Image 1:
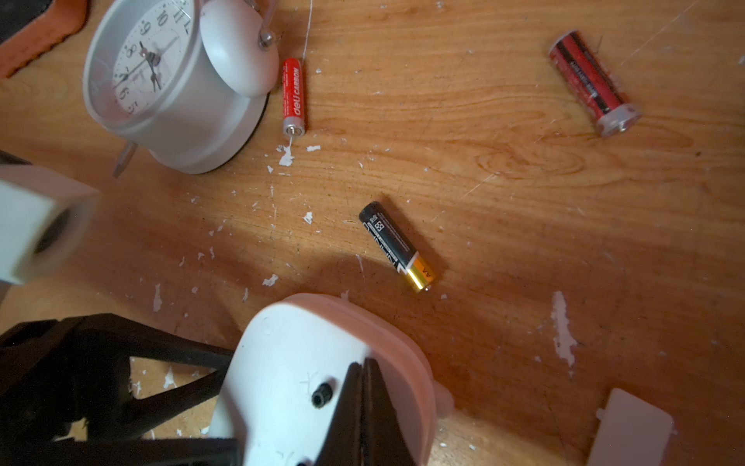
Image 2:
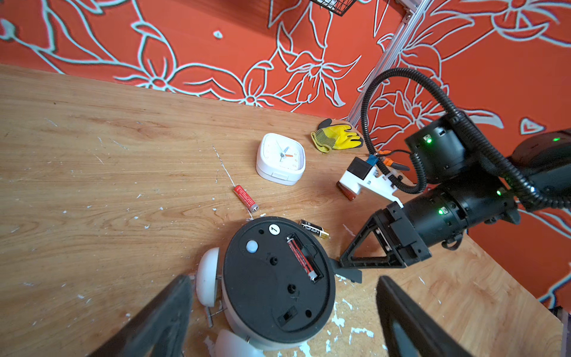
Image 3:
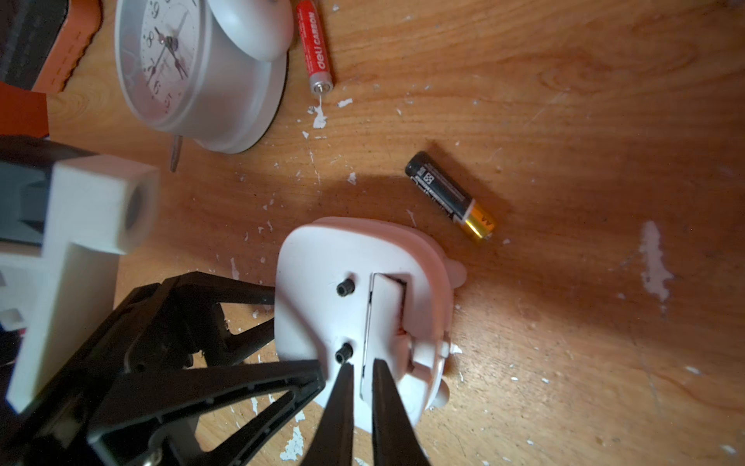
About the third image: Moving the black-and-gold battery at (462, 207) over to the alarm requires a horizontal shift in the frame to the left.
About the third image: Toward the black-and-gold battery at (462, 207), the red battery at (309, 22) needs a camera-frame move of 77 millimeters to the right, 103 millimeters down and 34 millimeters back.
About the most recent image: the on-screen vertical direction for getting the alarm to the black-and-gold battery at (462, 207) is down
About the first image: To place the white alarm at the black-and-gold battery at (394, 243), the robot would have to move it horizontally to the right in the image.
